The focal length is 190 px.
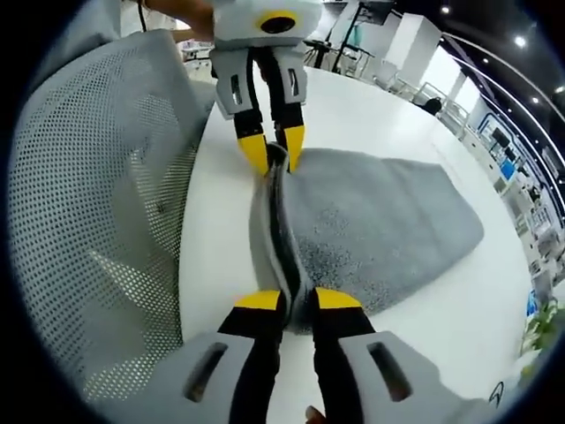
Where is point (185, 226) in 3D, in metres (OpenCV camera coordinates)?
(-0.088, 0.017, 0.137)

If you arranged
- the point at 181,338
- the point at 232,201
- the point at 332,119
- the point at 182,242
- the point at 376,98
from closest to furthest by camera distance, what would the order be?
the point at 181,338, the point at 182,242, the point at 232,201, the point at 332,119, the point at 376,98

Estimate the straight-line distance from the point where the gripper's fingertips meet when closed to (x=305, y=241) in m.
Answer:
0.031

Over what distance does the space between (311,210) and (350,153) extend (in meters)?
0.106

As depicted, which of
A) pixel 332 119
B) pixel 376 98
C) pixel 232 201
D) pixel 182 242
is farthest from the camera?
pixel 376 98

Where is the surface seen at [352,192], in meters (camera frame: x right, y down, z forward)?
(0.061, -0.014, 0.180)

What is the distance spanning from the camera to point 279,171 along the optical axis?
168 mm

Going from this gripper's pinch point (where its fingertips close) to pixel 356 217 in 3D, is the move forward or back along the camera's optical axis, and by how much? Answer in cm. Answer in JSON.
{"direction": "forward", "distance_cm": 3.4}

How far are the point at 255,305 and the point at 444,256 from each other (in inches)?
7.55

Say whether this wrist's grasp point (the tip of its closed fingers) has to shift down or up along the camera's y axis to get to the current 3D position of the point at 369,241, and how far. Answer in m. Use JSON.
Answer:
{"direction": "up", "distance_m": 0.025}

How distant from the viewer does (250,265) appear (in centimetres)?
13.2

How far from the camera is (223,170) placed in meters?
0.180

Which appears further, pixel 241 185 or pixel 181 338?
pixel 241 185

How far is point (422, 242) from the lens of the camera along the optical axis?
154 mm

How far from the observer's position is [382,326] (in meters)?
0.119

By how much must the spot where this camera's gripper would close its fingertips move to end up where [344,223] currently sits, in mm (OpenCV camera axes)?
(34, -41, 28)

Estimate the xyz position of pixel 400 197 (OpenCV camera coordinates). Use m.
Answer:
(0.125, -0.010, 0.190)

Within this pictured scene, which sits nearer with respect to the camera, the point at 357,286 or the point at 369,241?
the point at 357,286

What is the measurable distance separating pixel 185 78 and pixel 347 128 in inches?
10.73

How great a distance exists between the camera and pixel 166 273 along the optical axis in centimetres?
11.0

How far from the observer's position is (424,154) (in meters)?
0.340

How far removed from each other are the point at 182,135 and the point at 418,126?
0.645 m

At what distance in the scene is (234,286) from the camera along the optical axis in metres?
0.120

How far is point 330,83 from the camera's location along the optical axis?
48.0 centimetres

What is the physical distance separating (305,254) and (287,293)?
0.032m

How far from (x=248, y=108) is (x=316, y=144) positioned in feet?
0.401

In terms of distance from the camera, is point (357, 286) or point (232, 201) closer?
point (357, 286)
